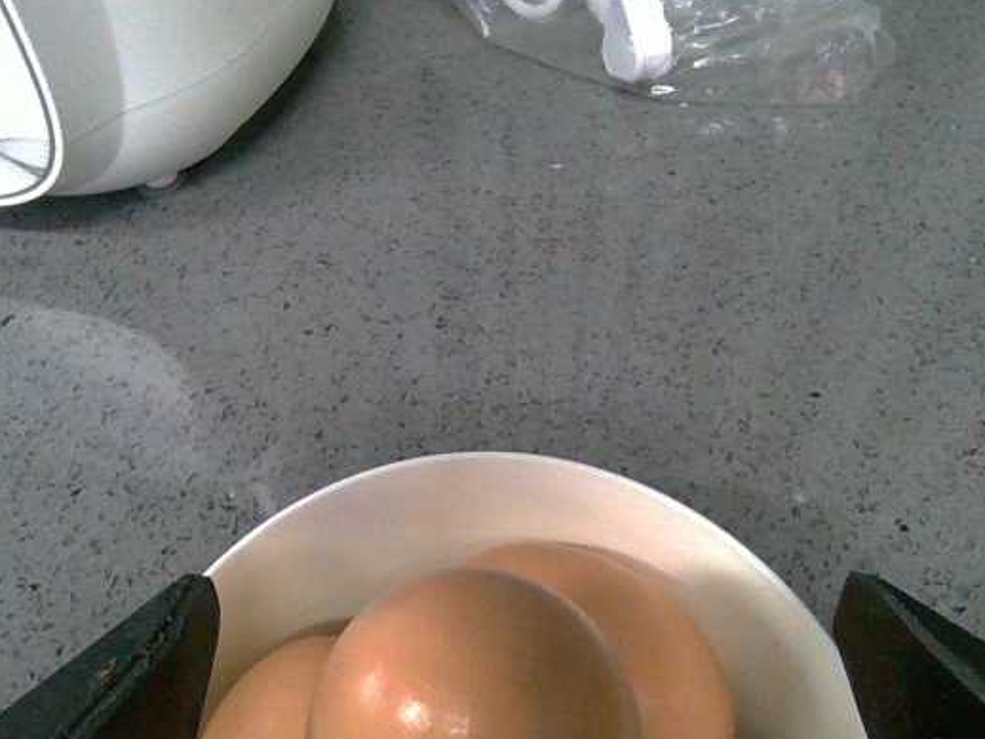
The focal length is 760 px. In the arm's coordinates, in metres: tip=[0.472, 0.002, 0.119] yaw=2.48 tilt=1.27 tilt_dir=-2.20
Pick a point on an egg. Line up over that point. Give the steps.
Egg: pixel (474, 730)
Going straight down, the gripper lands at: (512, 597)
Offset right in the image ≈ -0.005 m
Offset up in the image ≈ -0.020 m
Image right, in the arm's axes = (cos(yaw), sin(yaw)) = (cos(2.48), sin(2.48)) = (-0.789, 0.614)
Image up, in the arm's axes = (-sin(yaw), cos(yaw)) = (-0.614, -0.789)
Move = offset right * image right + offset up * image up = -0.005 * (-0.789, 0.614) + (-0.020) * (-0.614, -0.789) = (0.016, 0.013) m
Goal = tip + move = (0.472, 0.002) + (0.016, 0.013) = (0.488, 0.015) m
Distance to move = sqrt(0.016^2 + 0.013^2) = 0.021 m
Already lined up (within 0.02 m)? 0.021 >= 0.02, so no
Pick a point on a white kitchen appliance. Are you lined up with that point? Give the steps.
White kitchen appliance: pixel (4, 84)
Going straight down, the gripper lands at: (512, 597)
Offset right in the image ≈ -0.136 m
Offset up in the image ≈ 0.164 m
Image right, in the arm's axes = (cos(yaw), sin(yaw)) = (cos(2.48), sin(2.48)) = (-0.789, 0.614)
Image up, in the arm's axes = (-sin(yaw), cos(yaw)) = (-0.614, -0.789)
Move = offset right * image right + offset up * image up = -0.136 * (-0.789, 0.614) + 0.164 * (-0.614, -0.789) = (0.007, -0.213) m
Goal = tip + move = (0.472, 0.002) + (0.007, -0.213) = (0.479, -0.211) m
Distance to move = sqrt(0.007^2 + (-0.213)^2) = 0.213 m
Lined up (within 0.02 m)? 0.213 >= 0.02, so no
